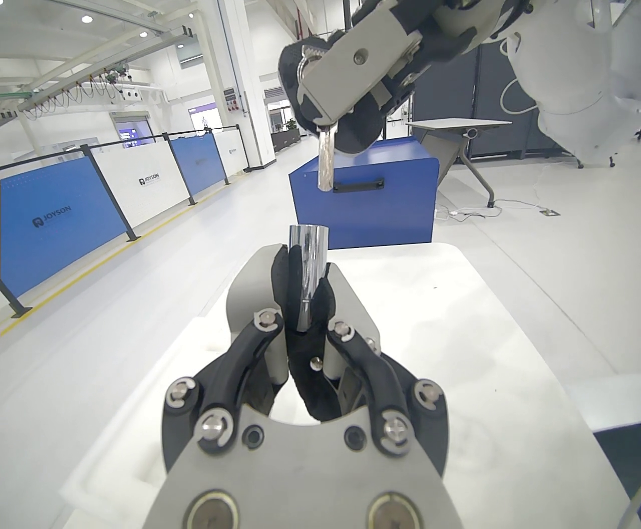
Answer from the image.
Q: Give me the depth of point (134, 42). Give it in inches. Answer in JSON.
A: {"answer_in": 175.9}
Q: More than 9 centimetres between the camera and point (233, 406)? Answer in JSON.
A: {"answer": false}
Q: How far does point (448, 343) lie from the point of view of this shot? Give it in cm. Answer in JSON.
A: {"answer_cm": 37.3}
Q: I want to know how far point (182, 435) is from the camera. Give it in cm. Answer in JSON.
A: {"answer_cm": 6.0}
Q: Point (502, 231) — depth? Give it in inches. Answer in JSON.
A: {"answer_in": 71.5}
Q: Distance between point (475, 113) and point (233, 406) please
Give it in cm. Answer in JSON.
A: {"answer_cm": 459.6}
